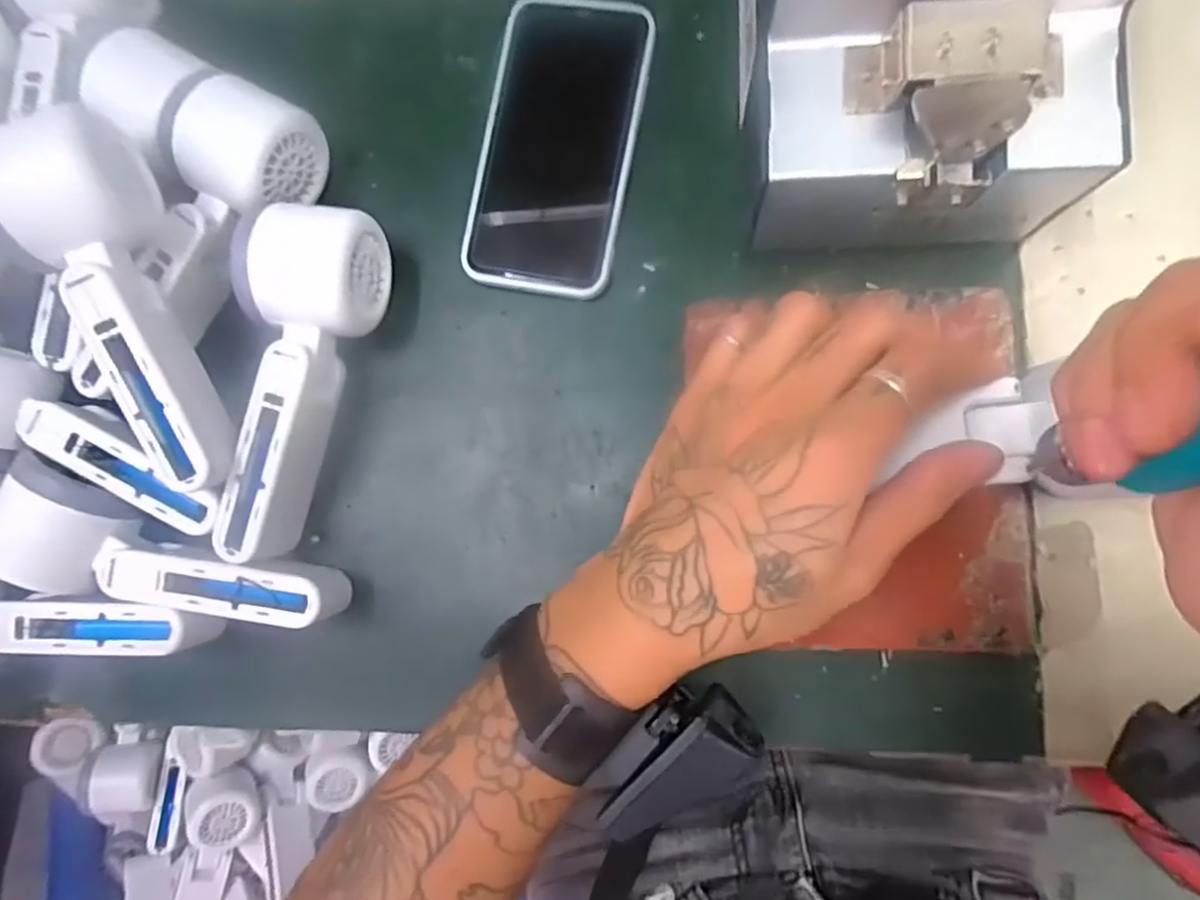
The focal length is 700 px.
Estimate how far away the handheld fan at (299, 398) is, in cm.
32.9
